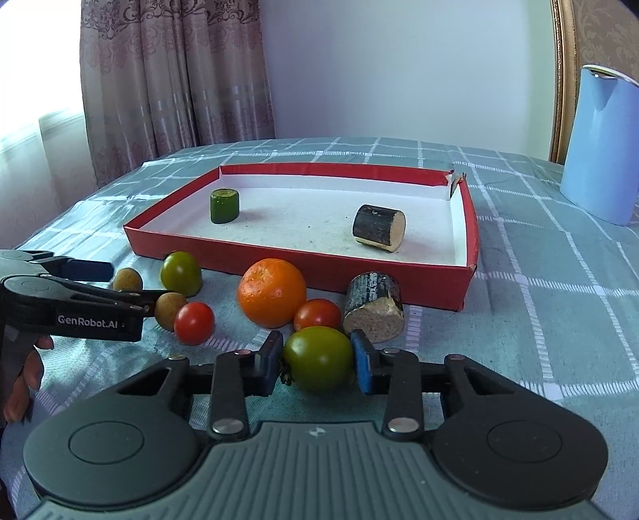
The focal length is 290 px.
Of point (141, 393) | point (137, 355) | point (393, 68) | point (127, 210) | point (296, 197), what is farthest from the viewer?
point (393, 68)

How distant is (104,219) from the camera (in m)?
0.381

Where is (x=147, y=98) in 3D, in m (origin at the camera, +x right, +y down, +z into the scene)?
(-0.580, -0.577, 0.789)

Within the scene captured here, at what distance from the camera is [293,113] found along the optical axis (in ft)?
4.088

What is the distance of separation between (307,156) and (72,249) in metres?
0.410

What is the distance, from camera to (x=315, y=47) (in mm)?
1004

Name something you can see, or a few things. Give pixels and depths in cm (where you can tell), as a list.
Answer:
- bigger green tomato [181, 273]: 20.2 cm
- small green tomato [320, 356]: 11.5 cm
- light blue kettle [603, 144]
- red tray [304, 260]: 19.3 cm

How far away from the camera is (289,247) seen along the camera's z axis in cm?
25.9

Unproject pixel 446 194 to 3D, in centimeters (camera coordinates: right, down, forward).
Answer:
(14.6, -8.0, 30.7)

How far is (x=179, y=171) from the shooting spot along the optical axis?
0.526m

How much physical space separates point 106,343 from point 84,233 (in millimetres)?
283

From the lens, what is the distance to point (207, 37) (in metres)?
0.840

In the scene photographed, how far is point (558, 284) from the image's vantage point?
0.187m

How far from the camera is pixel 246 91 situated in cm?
117.8

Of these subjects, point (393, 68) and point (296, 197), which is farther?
point (393, 68)

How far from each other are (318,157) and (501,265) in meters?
0.369

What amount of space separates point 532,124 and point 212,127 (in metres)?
1.177

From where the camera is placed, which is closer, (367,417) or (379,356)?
(379,356)
